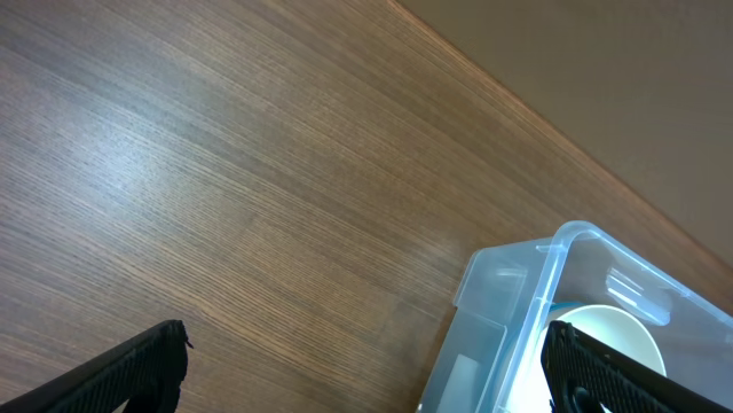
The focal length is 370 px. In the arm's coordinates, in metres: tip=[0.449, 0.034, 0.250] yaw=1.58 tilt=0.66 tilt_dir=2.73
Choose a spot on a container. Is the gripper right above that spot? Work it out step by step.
Container: at (574, 267)
Going straight down, the gripper lands at: (278, 281)
Offset right in the picture: about 0.254 m
Offset up in the picture: about 0.015 m
Picture right, in the arm's axes = (cos(yaw), sin(yaw)) = (cos(1.58), sin(1.58)) = (-0.009, 1.000)
Picture up, in the arm's axes = (-sin(yaw), cos(yaw)) = (-1.000, -0.009)
Move = offset right * picture right + offset up * picture up = 0.254 * (-0.009, 1.000) + 0.015 * (-1.000, -0.009) = (-0.017, 0.254) m
New position = tip + move = (0.449, 0.034) + (-0.017, 0.254) = (0.432, 0.288) m
Length of the move = sqrt((-0.017)^2 + 0.254^2) = 0.255 m
Lined up (within 0.02 m)? 0.255 >= 0.02, so no
